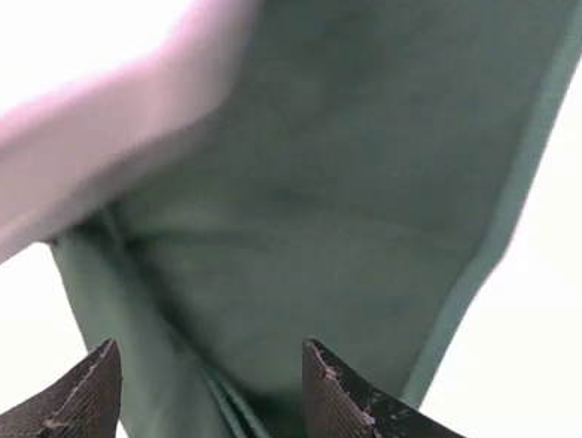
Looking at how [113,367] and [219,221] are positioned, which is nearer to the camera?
[113,367]

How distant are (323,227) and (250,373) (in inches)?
2.34

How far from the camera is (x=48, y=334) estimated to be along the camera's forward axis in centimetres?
21.1

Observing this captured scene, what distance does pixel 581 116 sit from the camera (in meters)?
0.207

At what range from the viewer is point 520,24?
0.207 m

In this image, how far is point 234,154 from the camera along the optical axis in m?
0.205

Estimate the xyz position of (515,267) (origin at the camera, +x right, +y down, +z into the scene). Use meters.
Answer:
(0.076, 0.017, 0.210)

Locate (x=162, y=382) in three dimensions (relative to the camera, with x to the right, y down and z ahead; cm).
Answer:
(-4.4, 5.7, 19.5)

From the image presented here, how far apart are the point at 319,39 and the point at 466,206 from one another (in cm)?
7.6

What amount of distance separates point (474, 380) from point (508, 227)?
55mm

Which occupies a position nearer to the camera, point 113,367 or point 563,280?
point 113,367

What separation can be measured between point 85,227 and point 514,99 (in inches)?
5.99

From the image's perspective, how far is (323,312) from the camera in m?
0.213

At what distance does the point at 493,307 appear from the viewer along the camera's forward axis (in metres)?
0.210

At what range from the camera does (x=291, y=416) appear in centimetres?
20.8

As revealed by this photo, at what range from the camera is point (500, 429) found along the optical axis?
0.211 m

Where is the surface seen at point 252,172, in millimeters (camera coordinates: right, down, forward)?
(-14, -16, 207)

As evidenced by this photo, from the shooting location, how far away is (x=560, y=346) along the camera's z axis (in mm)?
210
